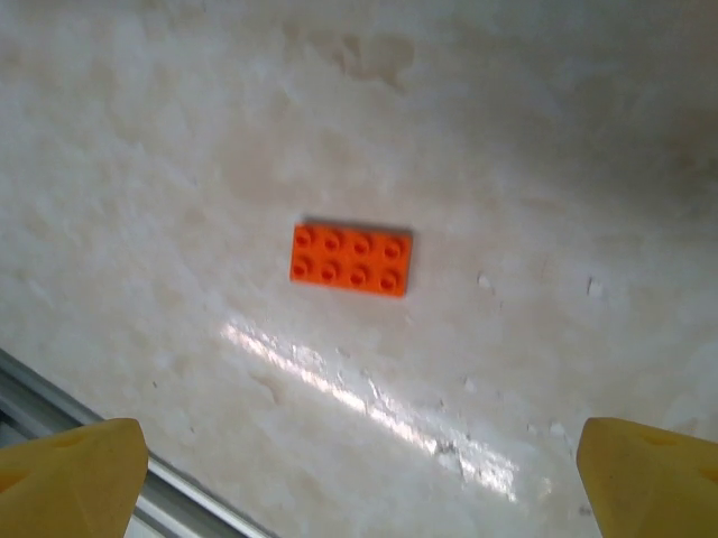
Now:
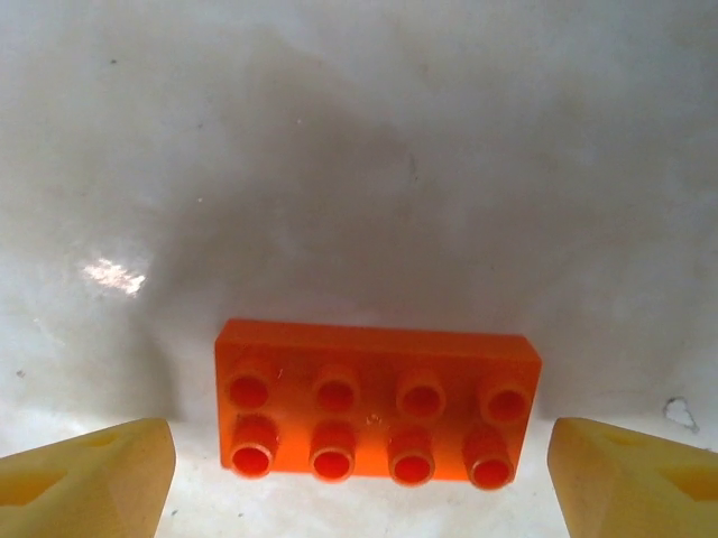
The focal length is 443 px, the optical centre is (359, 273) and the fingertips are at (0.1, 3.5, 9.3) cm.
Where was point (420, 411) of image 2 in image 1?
[360, 254]
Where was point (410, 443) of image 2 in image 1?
[356, 268]
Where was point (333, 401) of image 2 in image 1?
[330, 248]
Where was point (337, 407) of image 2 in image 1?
[331, 250]
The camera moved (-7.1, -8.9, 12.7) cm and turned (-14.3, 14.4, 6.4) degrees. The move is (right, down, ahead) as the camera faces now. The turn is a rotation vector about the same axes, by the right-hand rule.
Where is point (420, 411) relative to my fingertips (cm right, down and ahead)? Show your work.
Same point in image 1: (360, 254)
Lens distortion: small
Corrected for the turn = (360, 254) rotated by (14.3, -14.4, -6.4) degrees = (235, 143)
Parallax in y = 143 - 411 = -268 px
Pixels from centre = 143 - 273 = -130 px
Depth = (focal length * move down - pixels from centre * move ahead) / parallax = (443 * (-8.9) - (-130) * 12.7) / (-268) = (-3942.7 - (-1651)) / (-268) = -2291.7 / (-268) = 8.6 cm
Right of the camera = (x - centre x) * depth / focal length = (420 - 359) * 8.6 / 443 = 1.2 cm
Down from the camera = (y - centre y) * depth / focal length = (411 - 273) * 8.6 / 443 = 2.7 cm
Offset = (right, down, depth) - fingertips = (1.2, 2.7, 8.6) - (0.1, 3.5, 9.3) = (1.1, -0.8, -0.7) cm
Between the fingers? maybe
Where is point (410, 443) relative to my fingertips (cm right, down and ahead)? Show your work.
Same point in image 1: (356, 268)
Lens distortion: small
Corrected for the turn = (356, 268) rotated by (14.3, -14.4, -6.4) degrees = (232, 159)
Parallax in y = 159 - 443 = -284 px
Pixels from centre = 159 - 273 = -114 px
Depth = (focal length * move down - pixels from centre * move ahead) / parallax = (443 * (-8.9) - (-114) * 12.7) / (-284) = (-3942.7 - (-1447.8)) / (-284) = -2494.9 / (-284) = 8.8 cm
Right of the camera = (x - centre x) * depth / focal length = (410 - 359) * 8.8 / 443 = 1.0 cm
Down from the camera = (y - centre y) * depth / focal length = (443 - 273) * 8.8 / 443 = 3.4 cm
Offset = (right, down, depth) - fingertips = (1.0, 3.4, 8.8) - (0.1, 3.5, 9.3) = (0.9, -0.1, -0.5) cm
Between the fingers? yes
